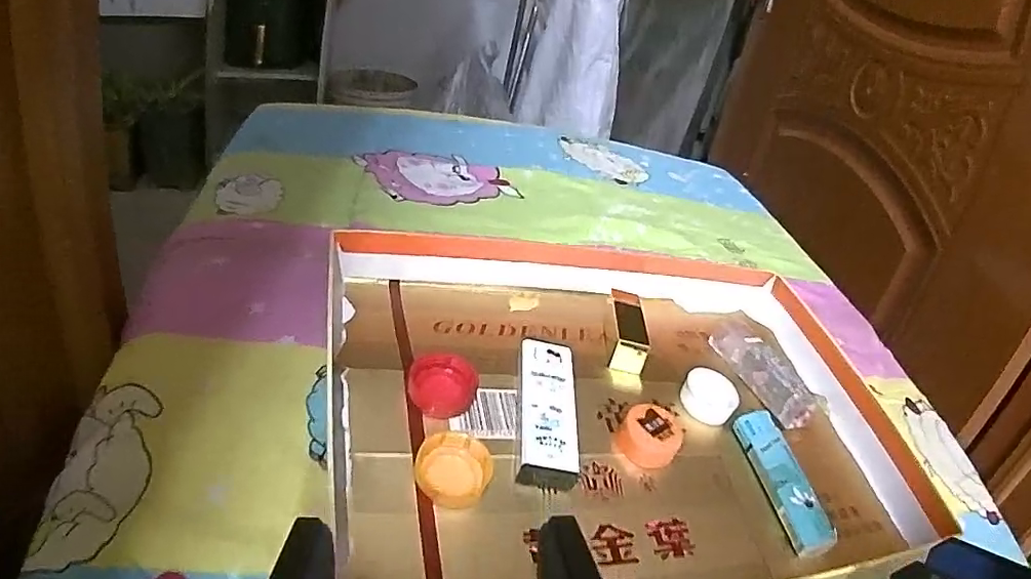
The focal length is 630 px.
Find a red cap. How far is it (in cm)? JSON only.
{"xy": [443, 383], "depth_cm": 27.6}
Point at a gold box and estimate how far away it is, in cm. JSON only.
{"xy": [628, 331], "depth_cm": 32.2}
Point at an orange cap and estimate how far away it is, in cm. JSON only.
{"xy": [644, 431], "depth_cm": 27.2}
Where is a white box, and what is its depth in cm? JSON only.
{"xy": [548, 412], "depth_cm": 27.1}
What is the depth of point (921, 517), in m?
0.254
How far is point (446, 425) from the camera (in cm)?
27.2
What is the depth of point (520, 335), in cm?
33.7
